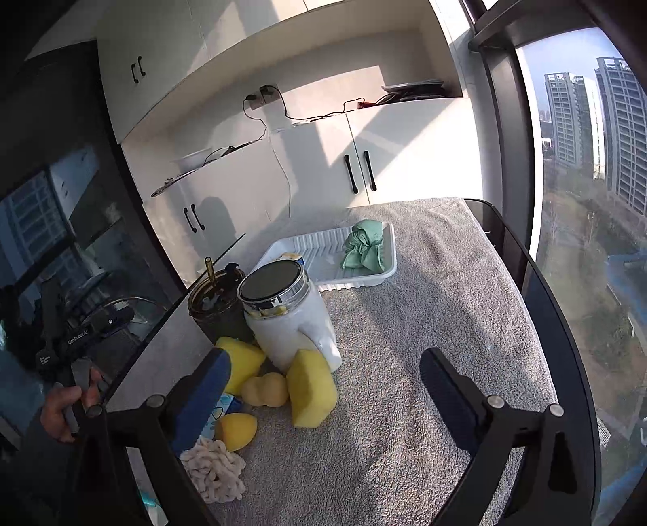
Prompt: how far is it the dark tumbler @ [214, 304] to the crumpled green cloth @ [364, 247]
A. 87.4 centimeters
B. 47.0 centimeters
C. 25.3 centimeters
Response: C

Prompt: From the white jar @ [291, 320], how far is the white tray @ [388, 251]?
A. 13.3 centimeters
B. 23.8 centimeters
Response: B

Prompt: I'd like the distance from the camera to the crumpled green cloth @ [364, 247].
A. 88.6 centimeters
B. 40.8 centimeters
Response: B

